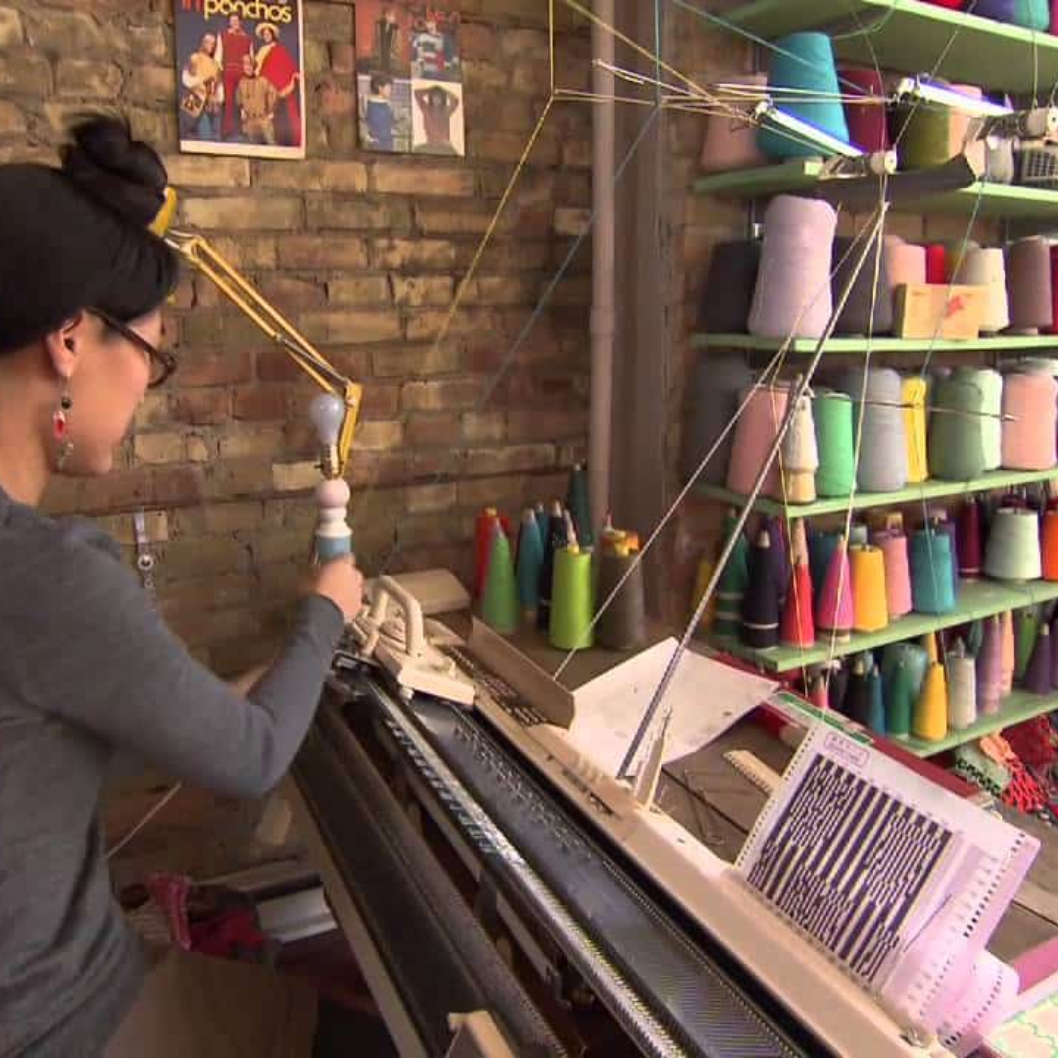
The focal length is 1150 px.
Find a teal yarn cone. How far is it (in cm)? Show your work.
Location: (807, 80)
Edges: (795, 156), (810, 33)
Apparent span = √((810 − 795)² + (156 − 33)²) = 124 px
True span ≈ 17.0 cm
Distance = focal length × true span / apparent span = 1150 × 17.0 / 124 = 157.7 cm
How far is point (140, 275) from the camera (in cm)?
89.9
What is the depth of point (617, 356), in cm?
178.0
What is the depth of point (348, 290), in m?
1.650
